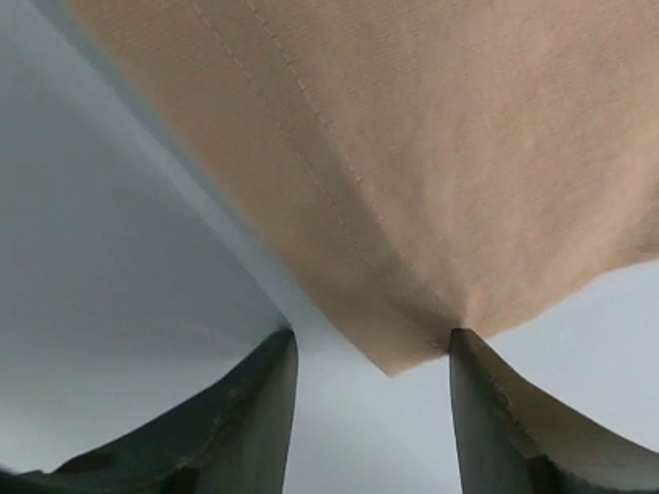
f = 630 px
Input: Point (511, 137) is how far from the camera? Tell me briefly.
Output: Judging by eye, point (511, 137) is 0.114 metres from the camera.
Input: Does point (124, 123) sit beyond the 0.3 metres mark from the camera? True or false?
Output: false
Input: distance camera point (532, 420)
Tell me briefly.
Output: Point (532, 420) is at a depth of 0.089 metres.
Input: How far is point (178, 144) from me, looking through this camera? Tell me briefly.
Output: Judging by eye, point (178, 144) is 0.110 metres from the camera.
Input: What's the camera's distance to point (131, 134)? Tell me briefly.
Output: The depth of point (131, 134) is 0.108 metres.
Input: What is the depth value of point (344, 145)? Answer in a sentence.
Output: In this image, the depth of point (344, 145) is roughly 0.112 metres.
